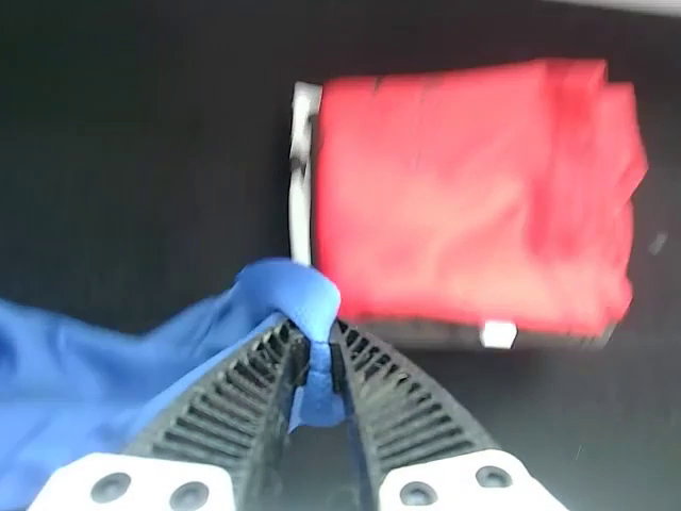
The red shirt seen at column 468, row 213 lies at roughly 25.1 cm from the camera.
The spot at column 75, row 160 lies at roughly 30.0 cm from the camera.
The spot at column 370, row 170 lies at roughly 25.4 cm from the camera.
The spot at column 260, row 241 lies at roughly 30.2 cm from the camera.
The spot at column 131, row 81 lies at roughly 32.1 cm from the camera.
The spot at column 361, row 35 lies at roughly 35.8 cm from the camera.
